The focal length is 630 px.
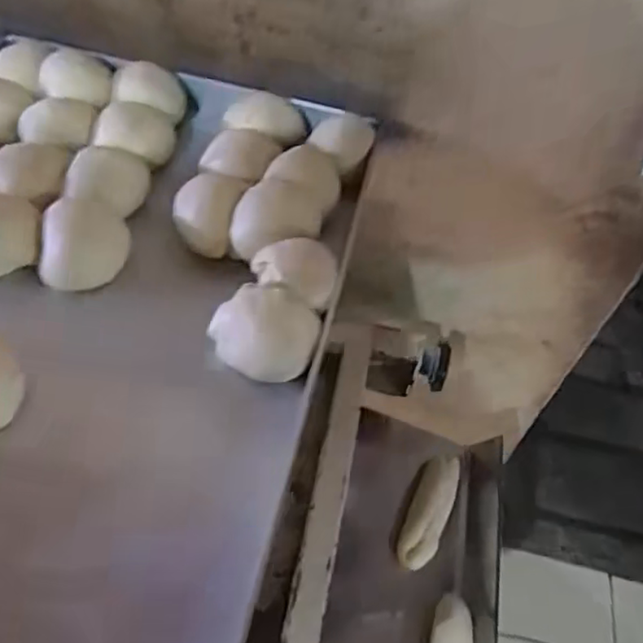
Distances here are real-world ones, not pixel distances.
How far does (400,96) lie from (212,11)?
0.212 metres

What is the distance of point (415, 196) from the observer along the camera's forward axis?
0.757 metres

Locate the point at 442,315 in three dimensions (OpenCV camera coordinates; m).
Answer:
(0.177, -0.009, 0.917)

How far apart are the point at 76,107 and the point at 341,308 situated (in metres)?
0.422

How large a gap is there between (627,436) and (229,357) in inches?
66.93

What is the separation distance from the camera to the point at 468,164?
0.713 metres

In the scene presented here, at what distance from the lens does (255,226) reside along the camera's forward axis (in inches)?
22.61

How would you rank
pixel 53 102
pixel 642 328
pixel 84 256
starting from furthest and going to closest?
pixel 642 328
pixel 53 102
pixel 84 256

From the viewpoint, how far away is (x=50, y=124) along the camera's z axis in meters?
0.618

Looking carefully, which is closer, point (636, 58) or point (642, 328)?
point (636, 58)

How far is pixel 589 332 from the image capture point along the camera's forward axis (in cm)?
87.1

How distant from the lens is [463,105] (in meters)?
0.668

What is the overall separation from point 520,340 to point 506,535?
26.53 inches

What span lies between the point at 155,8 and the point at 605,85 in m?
0.462

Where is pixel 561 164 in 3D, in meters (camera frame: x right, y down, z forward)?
(0.262, -0.171, 0.685)

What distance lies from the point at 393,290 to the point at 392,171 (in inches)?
6.85

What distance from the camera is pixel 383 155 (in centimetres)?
72.6

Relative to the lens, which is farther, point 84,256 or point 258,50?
point 258,50

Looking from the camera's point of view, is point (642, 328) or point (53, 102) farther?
point (642, 328)

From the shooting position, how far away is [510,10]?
1.929ft

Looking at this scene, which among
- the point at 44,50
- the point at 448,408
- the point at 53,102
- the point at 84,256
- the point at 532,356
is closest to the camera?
the point at 84,256

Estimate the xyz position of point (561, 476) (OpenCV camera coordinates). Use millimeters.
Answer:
(611, 395, 1597)

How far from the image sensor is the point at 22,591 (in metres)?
0.405
